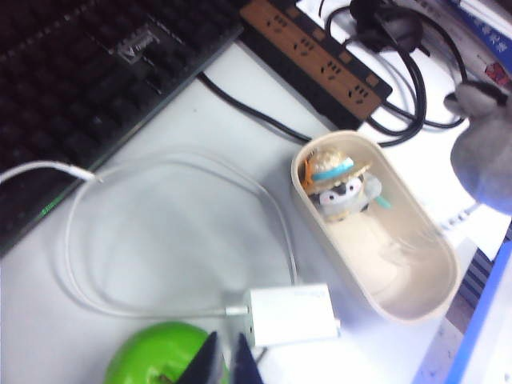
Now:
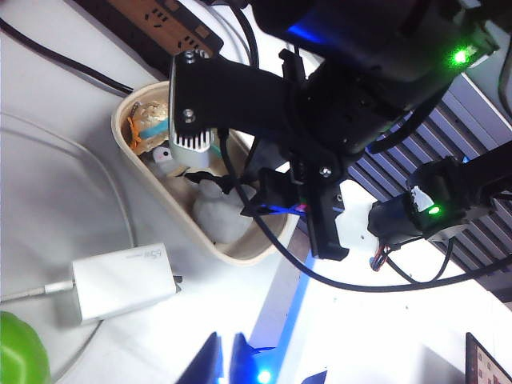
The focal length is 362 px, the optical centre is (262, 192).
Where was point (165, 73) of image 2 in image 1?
[335, 122]
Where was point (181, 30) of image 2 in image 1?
[352, 80]
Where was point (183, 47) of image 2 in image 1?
[353, 96]
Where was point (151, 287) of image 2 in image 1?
[315, 328]
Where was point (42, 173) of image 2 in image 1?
[228, 207]
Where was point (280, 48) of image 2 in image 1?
[448, 91]
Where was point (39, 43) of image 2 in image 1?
[233, 97]
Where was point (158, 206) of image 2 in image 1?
[319, 246]
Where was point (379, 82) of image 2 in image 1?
moved
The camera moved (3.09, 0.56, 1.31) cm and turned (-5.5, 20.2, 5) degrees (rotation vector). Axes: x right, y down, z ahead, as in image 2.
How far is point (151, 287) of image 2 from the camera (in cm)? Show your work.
Match in image 1: (315, 328)
Lens distortion: small
Without the rotation = (315, 328) rotated by (5.5, -20.2, -5) degrees = (196, 291)
Parallax in x = 196 − 151 = 45 px
Pixels from centre = 196 − 262 = -66 px
Depth = (focal length × move right − pixels from centre × move ahead) ÷ parallax = (362 × 3.09 − (-66) × 1.31) ÷ 45 = (1118.58 − (-86.46)) ÷ 45 = 1205.04 ÷ 45 = 26.8 cm
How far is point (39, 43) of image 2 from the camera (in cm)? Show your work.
Match in image 1: (233, 97)
Lens distortion: small
Without the rotation = (233, 97) rotated by (5.5, -20.2, -5) degrees = (80, 56)
Parallax in x = 80 − 39 = 41 px
Pixels from centre = 80 − 262 = -182 px
Depth = (focal length × move right − pixels from centre × move ahead) ÷ parallax = (362 × 3.09 − (-182) × 1.31) ÷ 41 = (1118.58 − (-238.42)) ÷ 41 = 1357 ÷ 41 = 33.1 cm
